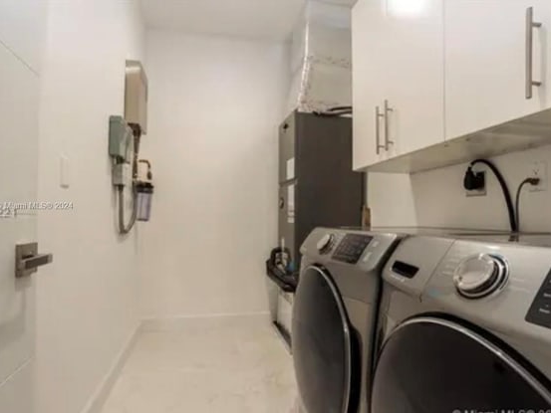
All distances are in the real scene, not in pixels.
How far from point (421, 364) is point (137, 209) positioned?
7.74 ft

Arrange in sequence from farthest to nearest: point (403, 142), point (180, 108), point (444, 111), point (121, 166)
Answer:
point (180, 108), point (121, 166), point (403, 142), point (444, 111)

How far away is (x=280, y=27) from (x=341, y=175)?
1431 mm

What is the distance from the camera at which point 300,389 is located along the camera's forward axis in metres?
1.23

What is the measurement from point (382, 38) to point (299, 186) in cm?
134

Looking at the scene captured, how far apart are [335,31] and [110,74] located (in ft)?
5.61

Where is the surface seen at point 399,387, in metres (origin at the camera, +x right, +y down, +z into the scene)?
(0.23, 0.34, 0.69)

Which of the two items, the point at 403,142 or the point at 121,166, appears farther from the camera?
the point at 121,166

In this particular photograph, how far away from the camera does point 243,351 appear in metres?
2.65

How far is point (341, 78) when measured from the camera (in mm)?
2810

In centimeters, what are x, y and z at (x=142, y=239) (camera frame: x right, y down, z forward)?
(-112, 28, 311)

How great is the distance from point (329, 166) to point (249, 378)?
1.51 metres

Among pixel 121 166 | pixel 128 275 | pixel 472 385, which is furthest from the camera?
pixel 128 275

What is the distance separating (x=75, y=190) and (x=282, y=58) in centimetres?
247

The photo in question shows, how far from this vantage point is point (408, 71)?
4.22 feet

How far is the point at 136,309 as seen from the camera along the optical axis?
2.95 m

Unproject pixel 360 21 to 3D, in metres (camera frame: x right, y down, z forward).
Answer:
(0.38, -0.82, 1.65)

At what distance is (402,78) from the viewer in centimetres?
133

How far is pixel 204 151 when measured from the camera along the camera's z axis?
326 cm

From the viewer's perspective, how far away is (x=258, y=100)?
3.36m

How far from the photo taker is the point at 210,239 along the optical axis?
3.26m

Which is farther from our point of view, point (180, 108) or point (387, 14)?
point (180, 108)

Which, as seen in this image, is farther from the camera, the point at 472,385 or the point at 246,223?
the point at 246,223
